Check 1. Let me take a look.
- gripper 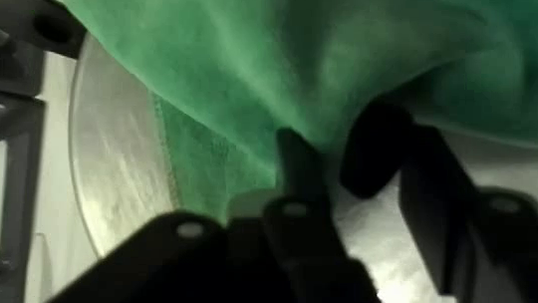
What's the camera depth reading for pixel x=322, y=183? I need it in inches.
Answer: 5.6 in
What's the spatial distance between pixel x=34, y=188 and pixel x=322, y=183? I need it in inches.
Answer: 12.2 in
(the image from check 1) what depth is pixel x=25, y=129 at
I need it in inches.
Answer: 15.4 in
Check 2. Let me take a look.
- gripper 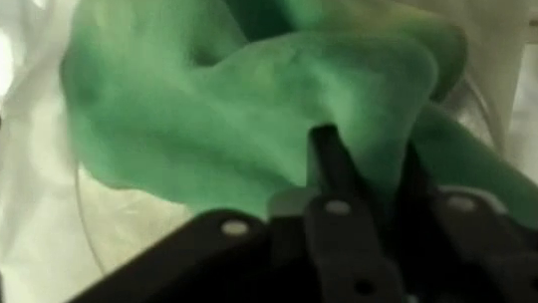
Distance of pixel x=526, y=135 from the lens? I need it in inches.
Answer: 10.6 in
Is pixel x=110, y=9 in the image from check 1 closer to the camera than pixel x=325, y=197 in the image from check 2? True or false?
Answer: false
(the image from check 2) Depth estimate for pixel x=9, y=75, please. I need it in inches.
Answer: 11.7 in
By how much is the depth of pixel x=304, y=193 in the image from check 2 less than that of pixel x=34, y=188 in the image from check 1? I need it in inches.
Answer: 10.5 in
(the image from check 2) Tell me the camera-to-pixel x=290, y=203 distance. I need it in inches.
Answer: 5.6 in
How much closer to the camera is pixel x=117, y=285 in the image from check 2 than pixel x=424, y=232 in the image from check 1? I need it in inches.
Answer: 1.9 in
